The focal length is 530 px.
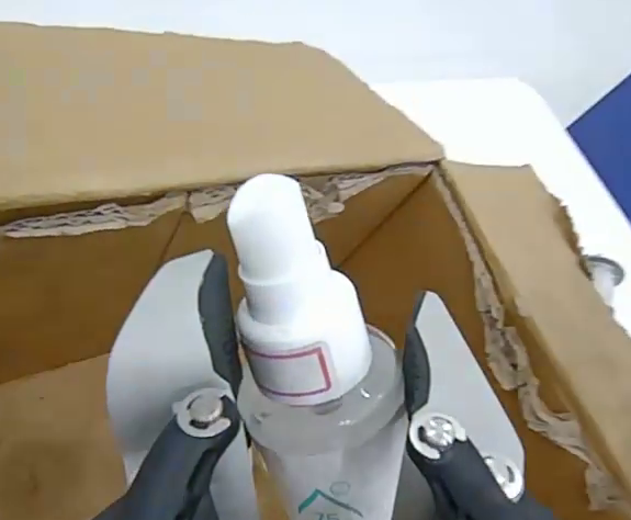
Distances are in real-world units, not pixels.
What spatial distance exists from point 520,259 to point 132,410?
0.250 metres

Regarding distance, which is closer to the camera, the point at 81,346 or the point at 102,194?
the point at 102,194

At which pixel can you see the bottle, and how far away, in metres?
[323,442], 0.111 metres

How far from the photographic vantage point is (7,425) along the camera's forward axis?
26.9 centimetres

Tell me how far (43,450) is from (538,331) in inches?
10.57

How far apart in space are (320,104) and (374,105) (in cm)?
3.8

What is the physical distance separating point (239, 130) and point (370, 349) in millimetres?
143

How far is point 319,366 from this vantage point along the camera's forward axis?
0.358 feet

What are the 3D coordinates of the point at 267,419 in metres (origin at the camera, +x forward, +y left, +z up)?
(0.114, 0.011, -0.035)

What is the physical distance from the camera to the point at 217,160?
219 millimetres

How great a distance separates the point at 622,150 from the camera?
1001 millimetres

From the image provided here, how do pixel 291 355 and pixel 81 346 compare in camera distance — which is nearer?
pixel 291 355

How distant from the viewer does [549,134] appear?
74.4 centimetres

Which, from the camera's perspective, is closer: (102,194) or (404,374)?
(404,374)

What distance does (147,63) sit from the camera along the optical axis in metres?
0.239

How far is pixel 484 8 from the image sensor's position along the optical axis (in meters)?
2.591

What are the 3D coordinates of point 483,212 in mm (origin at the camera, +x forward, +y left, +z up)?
(297, -94, 27)

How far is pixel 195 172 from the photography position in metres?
0.211
